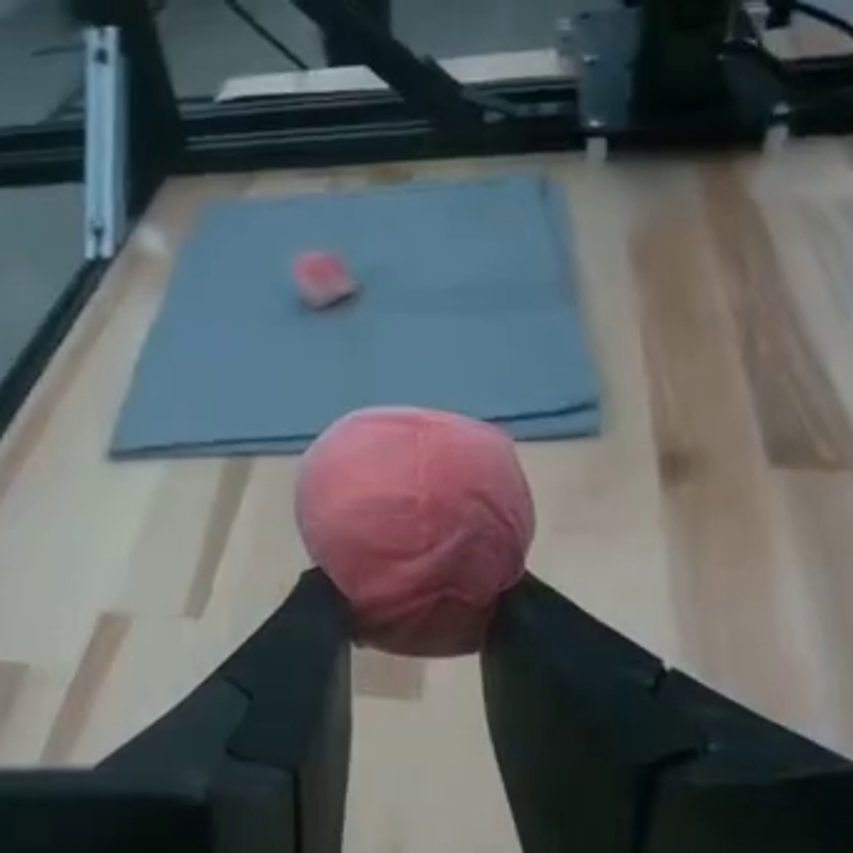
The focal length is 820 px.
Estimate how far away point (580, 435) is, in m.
0.360
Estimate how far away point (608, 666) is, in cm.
7.4
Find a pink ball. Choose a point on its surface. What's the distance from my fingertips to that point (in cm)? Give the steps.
Where the fingertips would meet: at (414, 593), depth ≈ 10.9 cm
Pink ball: at (415, 505), depth ≈ 9.6 cm
Forward = object depth − fingertip depth = 9.6 − 10.9 = -1.3 cm
Right of the fingertips ≈ -0.1 cm
Down from the fingertips ≈ -1.3 cm
Total distance = √(forward² + right² + down²) = √((-1.3)² + (-0.1)² + (-1.3)²) = 1.8 cm
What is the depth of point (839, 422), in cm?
34.4
